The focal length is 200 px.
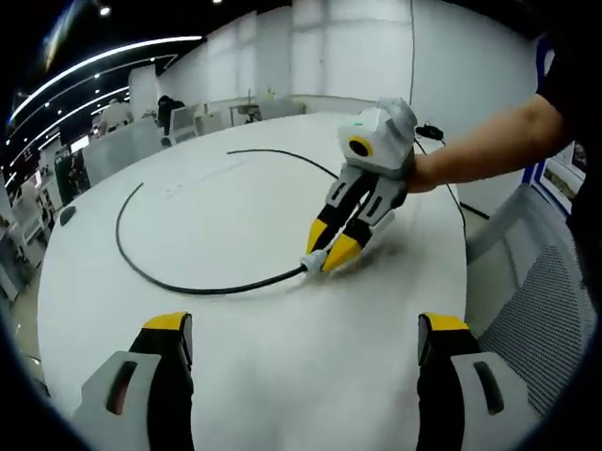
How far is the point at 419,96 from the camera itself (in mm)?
1660

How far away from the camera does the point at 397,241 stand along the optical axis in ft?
0.923

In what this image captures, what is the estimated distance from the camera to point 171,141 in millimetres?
2094

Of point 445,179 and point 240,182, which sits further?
point 240,182

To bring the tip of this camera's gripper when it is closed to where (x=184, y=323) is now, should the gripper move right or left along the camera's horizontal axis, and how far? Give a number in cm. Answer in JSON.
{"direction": "left", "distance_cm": 6.5}

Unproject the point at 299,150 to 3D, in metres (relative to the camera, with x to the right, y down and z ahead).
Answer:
(-0.016, -0.253, 0.622)

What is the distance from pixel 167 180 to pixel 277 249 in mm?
423

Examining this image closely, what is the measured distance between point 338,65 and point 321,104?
0.653m

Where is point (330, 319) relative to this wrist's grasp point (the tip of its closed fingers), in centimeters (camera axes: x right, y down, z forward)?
(2.3, 3.5, 6.9)

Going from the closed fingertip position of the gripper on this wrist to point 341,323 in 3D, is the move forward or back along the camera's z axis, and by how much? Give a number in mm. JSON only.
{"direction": "forward", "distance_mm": 66}

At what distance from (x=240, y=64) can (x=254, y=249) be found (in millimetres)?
3937

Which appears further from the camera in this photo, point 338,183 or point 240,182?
point 240,182

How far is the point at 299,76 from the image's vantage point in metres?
2.298

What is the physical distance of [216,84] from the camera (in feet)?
9.988

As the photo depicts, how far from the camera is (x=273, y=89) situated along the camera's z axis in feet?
8.573

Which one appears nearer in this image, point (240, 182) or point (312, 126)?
point (240, 182)

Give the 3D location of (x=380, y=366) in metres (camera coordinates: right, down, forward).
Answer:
(0.071, 0.131, 0.142)

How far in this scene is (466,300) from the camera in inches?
7.44

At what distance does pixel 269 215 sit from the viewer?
1.067ft

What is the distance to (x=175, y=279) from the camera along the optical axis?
8.26 inches

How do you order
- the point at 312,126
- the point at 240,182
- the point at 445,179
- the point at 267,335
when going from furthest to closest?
1. the point at 312,126
2. the point at 240,182
3. the point at 445,179
4. the point at 267,335

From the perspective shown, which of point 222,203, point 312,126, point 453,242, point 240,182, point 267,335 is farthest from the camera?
point 312,126

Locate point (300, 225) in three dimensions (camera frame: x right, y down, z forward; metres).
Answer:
(-0.006, -0.004, 0.306)

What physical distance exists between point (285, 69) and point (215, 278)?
3.247m

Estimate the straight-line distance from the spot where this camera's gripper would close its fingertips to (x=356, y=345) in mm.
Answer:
86

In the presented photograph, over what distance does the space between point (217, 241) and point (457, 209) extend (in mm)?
511

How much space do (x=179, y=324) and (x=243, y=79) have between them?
3.949m
